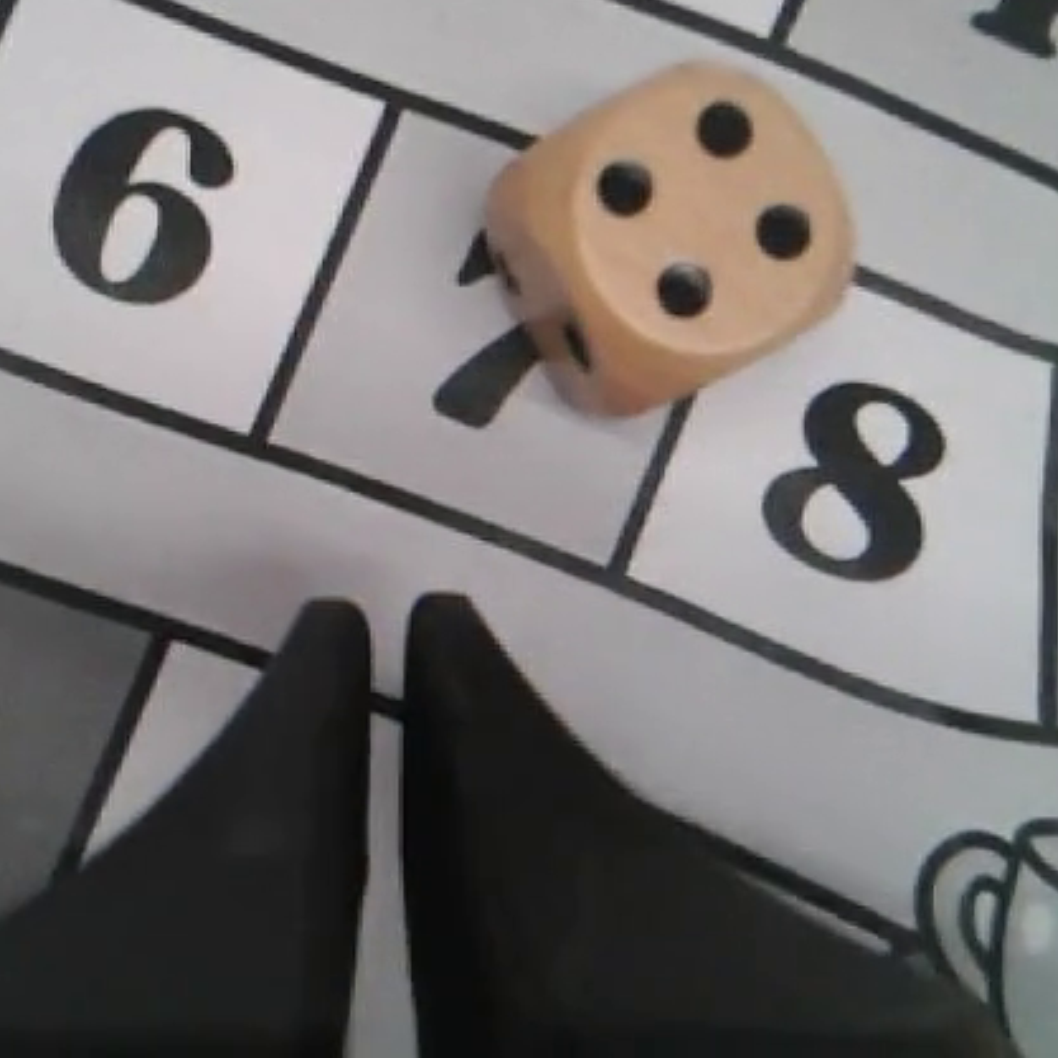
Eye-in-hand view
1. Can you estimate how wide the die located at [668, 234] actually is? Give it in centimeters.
3.7 cm
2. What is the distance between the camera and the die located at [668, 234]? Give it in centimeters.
12.3 cm
